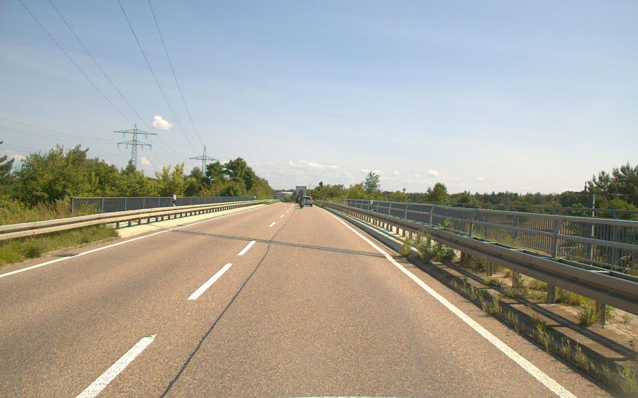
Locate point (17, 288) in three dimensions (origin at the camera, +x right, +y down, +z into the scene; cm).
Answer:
(-498, 142, 914)

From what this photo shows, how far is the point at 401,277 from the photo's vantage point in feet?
36.2

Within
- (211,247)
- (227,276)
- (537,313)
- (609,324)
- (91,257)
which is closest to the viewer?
(609,324)

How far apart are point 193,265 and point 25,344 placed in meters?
6.38

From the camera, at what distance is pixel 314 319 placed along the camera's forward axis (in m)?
7.03

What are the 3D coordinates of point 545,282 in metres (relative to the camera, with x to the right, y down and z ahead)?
(3.01, 1.05, 7.25)

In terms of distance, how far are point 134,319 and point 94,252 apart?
27.5 ft

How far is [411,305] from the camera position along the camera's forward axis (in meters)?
8.03

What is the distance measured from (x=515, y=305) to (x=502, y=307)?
0.78 ft

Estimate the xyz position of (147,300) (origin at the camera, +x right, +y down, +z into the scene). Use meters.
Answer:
(-2.57, 1.46, 8.27)

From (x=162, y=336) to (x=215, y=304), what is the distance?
1794mm

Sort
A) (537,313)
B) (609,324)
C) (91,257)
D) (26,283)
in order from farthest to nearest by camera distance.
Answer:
(91,257), (26,283), (537,313), (609,324)

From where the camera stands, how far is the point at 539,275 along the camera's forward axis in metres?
7.42

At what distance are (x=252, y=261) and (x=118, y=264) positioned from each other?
3017 mm

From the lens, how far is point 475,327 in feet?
21.9

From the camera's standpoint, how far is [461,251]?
11.3m

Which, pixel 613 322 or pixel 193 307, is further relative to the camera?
pixel 193 307

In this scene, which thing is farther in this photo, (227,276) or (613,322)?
(227,276)

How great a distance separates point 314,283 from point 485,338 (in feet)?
14.0

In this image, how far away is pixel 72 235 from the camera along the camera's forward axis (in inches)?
611

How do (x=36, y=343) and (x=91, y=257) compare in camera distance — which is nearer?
(x=36, y=343)

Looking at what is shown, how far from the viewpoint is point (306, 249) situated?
16.0 metres

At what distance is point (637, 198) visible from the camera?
66.4m
